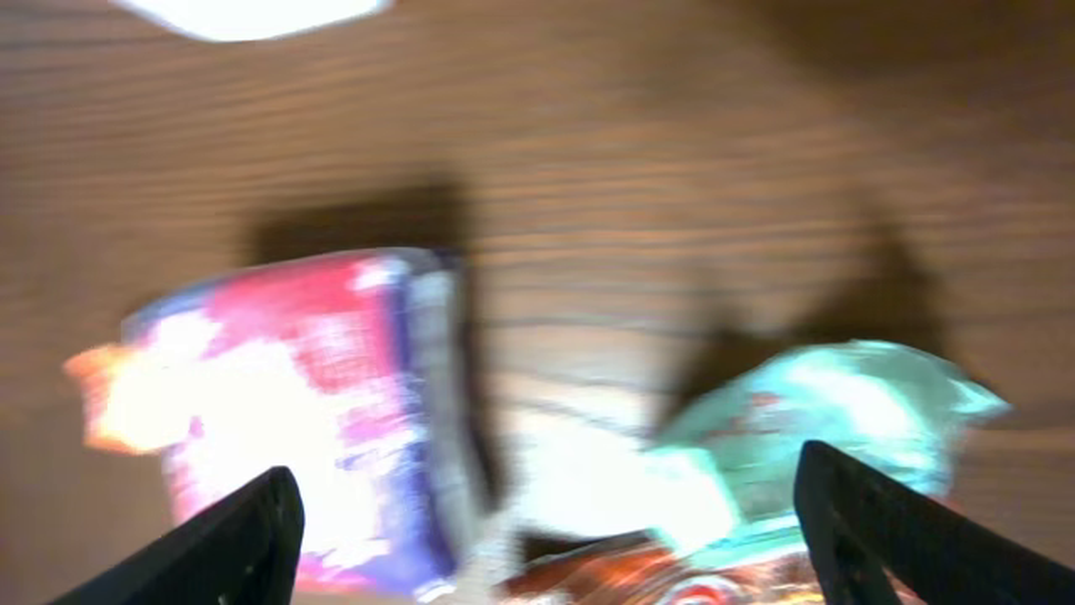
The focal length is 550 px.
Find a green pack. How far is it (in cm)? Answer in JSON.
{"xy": [867, 395], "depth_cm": 16.9}
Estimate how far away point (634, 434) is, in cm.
22.1
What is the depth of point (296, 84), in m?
0.239
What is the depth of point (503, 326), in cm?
23.1
